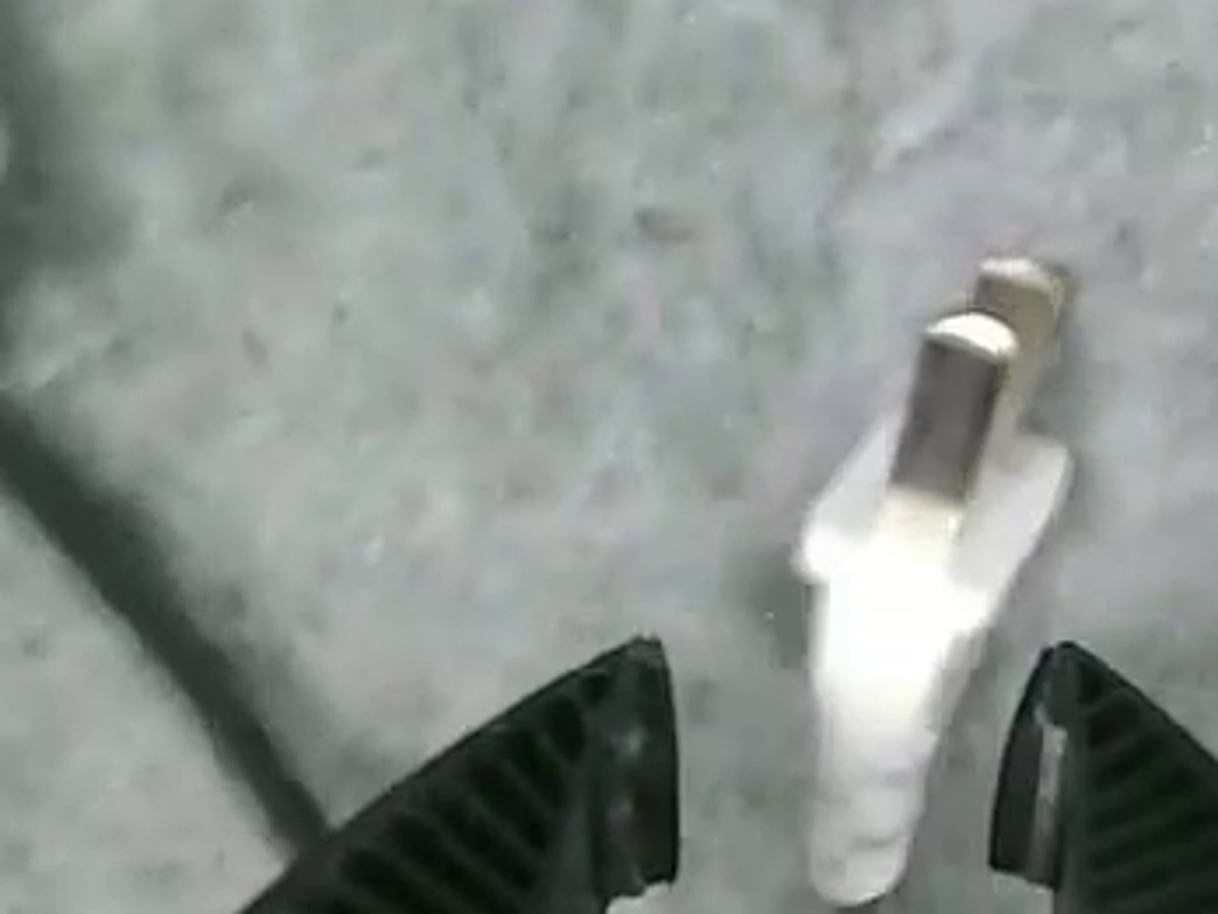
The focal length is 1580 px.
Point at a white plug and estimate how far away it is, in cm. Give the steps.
Position in the image: (939, 506)
Edge pixels: (807, 528), (1000, 610)
Size in pixels = sqrt((1000 - 807)^2 + (610 - 528)^2) = 210 px
Physical size: about 1.7 cm
Depth = focal length * physical size / size in pixels = 1580 * 1.7 / 210 = 12.8 cm
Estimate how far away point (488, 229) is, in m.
0.126
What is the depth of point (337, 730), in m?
0.146
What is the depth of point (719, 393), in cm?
13.3
